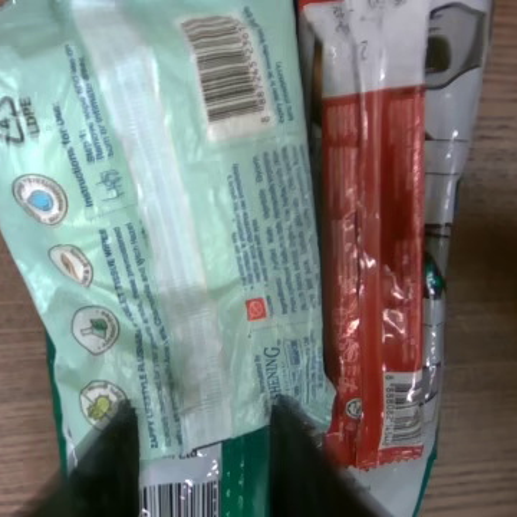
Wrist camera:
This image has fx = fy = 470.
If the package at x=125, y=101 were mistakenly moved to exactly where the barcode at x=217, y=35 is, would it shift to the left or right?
Right
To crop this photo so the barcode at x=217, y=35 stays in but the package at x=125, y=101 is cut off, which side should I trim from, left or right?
Left
